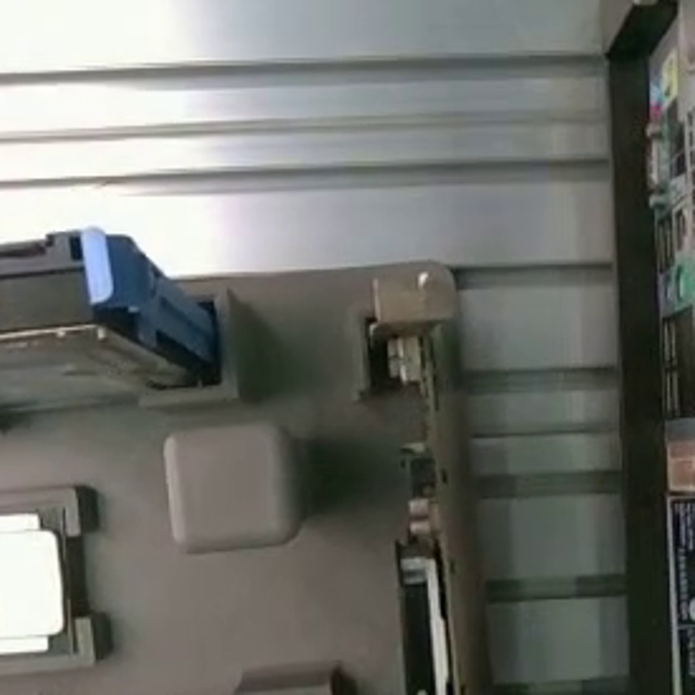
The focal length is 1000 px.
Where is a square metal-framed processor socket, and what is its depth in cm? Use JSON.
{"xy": [11, 572], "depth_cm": 35.1}
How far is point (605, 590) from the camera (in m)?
0.384
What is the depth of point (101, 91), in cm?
37.3
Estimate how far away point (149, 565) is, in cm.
37.0
